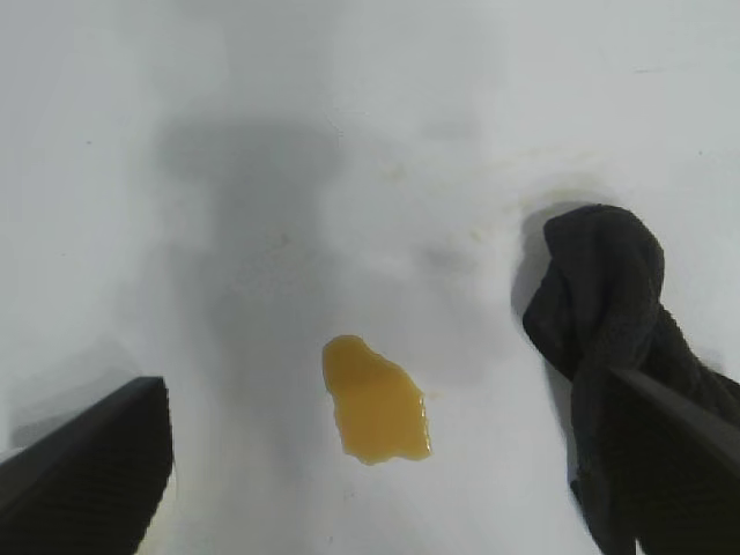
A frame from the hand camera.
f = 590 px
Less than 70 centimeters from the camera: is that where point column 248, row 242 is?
yes
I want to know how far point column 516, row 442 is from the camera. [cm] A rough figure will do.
23 centimeters
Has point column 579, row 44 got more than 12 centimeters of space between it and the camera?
yes
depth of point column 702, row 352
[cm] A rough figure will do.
22 centimeters
